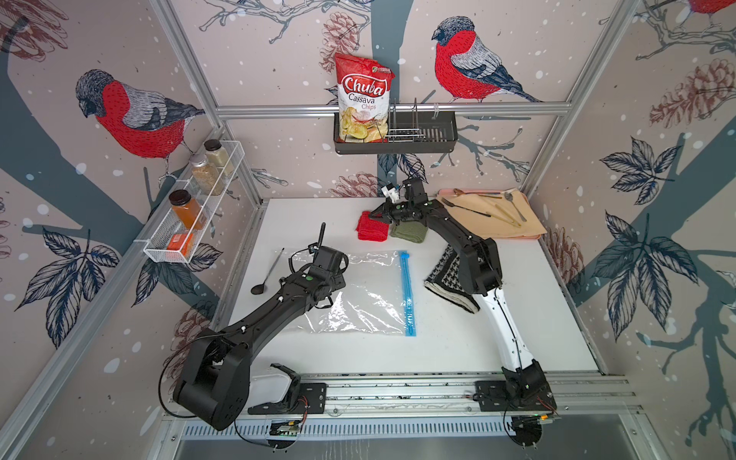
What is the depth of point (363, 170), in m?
1.198
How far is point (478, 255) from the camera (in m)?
0.723
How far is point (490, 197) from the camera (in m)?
1.233
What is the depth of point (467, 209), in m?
1.195
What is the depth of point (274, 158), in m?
1.137
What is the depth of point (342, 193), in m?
1.269
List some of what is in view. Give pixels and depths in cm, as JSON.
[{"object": "pink tray", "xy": [453, 191], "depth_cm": 125.0}, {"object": "silver spoon", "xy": [508, 196], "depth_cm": 122.8}, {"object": "beige tongs", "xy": [513, 220], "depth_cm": 114.5}, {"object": "gold spoon", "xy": [457, 191], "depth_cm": 124.7}]
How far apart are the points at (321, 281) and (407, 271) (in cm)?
40.7
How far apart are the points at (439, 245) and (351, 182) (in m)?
0.468
